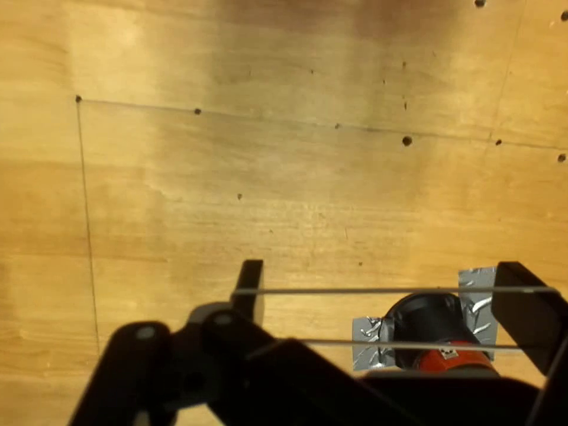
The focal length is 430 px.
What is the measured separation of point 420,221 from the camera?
1.440 feet

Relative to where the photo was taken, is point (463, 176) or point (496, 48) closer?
point (496, 48)

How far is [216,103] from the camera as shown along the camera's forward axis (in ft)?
1.29

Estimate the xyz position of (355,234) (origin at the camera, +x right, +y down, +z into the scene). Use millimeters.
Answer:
(73, 22, 442)

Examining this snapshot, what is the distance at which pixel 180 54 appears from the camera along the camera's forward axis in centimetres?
37.7

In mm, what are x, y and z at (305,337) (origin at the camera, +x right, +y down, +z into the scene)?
(24, 138, 481)

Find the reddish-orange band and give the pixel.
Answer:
(457,358)

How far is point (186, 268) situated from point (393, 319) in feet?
0.75

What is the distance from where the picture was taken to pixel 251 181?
41.8 cm

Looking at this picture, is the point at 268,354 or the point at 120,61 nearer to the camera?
the point at 268,354

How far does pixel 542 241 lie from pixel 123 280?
0.44m

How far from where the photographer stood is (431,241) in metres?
0.45

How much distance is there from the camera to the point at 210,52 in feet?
1.24

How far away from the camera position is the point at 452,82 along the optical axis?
39.2 cm

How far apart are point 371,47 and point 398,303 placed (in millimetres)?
265

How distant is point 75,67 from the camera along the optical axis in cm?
37.8

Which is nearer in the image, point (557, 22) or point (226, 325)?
point (226, 325)

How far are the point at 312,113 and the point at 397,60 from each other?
0.09m
